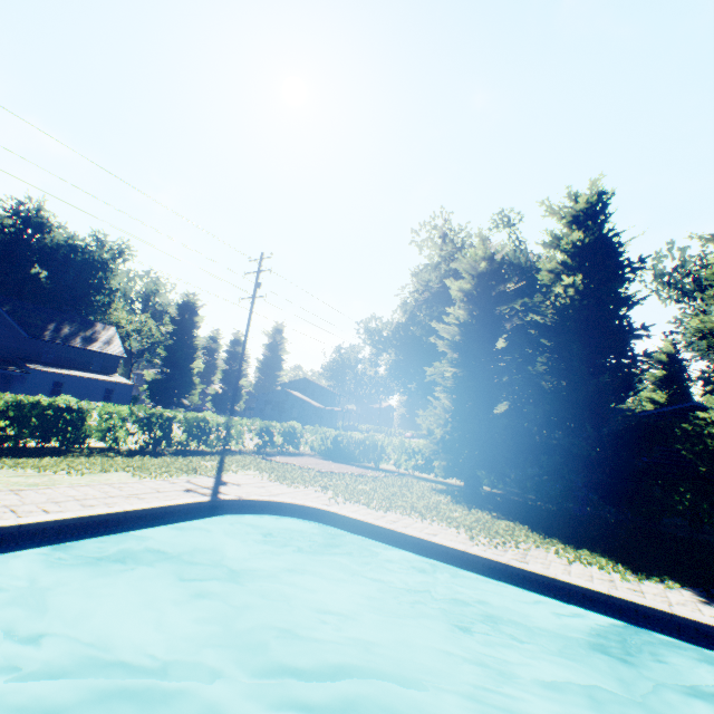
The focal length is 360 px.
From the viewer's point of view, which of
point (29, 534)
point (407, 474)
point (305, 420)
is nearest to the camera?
point (29, 534)

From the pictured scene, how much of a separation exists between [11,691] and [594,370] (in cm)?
1808

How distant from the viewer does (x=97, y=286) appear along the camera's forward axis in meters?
54.1

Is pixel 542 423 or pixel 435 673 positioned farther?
pixel 542 423

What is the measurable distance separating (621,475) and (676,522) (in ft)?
15.7

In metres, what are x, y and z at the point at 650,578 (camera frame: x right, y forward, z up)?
(6.03, 7.33, -4.55)

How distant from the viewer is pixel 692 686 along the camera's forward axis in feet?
18.2

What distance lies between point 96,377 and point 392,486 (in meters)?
41.2

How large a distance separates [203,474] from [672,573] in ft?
41.8

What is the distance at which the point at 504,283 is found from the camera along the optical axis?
16.9 meters

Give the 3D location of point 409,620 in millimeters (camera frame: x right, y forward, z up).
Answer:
(1164, 7840, -5794)

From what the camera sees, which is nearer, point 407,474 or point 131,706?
point 131,706

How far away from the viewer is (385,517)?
9586mm

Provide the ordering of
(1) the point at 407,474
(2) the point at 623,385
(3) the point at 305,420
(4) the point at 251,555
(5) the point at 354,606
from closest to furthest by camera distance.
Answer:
(5) the point at 354,606, (4) the point at 251,555, (2) the point at 623,385, (1) the point at 407,474, (3) the point at 305,420

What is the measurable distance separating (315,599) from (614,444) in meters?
11.9

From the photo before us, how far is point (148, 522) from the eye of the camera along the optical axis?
7.62 m

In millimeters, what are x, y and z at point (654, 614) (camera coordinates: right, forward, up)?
(4935, 5926, -4268)

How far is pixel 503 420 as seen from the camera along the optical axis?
565 inches

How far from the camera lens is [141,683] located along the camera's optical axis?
678 cm

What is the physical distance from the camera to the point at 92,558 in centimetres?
673

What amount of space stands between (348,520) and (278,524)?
1995 millimetres

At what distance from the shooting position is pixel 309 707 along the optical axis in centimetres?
653

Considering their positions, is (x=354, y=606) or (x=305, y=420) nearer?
(x=354, y=606)
